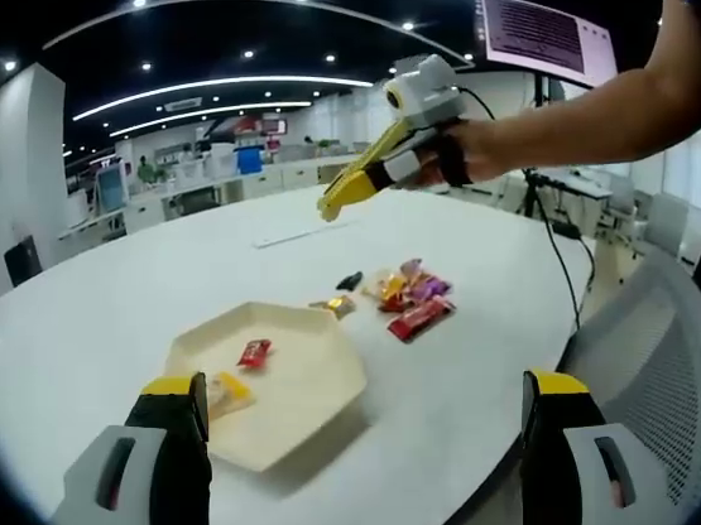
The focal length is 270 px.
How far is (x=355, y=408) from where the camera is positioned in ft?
0.725

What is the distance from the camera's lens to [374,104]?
5474 mm

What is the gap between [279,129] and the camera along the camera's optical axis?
491.3 centimetres

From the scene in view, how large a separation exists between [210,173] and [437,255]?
246.0 cm

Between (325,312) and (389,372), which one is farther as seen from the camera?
(325,312)

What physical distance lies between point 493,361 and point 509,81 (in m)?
5.286

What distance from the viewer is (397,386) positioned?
241mm

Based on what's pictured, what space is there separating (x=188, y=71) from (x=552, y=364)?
5693mm

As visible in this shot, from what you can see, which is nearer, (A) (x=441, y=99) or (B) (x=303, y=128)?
(A) (x=441, y=99)

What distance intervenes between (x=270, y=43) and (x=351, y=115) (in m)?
3.103

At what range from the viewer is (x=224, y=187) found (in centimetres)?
282.1

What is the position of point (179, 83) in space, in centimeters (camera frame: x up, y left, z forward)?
(338.2, 328.0, 343.4)

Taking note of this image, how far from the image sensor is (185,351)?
0.850 ft

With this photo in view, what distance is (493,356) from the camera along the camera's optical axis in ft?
0.858

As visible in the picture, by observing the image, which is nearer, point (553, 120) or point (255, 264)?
point (553, 120)

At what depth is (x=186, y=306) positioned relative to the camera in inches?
14.87

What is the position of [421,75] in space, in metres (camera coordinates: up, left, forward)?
(0.192, -0.071, 0.217)

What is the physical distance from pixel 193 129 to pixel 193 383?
778.2cm

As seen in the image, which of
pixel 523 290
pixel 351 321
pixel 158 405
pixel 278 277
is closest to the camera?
pixel 158 405

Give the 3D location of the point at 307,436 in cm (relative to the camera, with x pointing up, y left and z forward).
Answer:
(-12.9, 3.3, 16.7)

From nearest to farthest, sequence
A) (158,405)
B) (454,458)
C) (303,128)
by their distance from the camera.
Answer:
(158,405) → (454,458) → (303,128)

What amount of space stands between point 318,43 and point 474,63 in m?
2.810

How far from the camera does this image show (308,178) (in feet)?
8.833
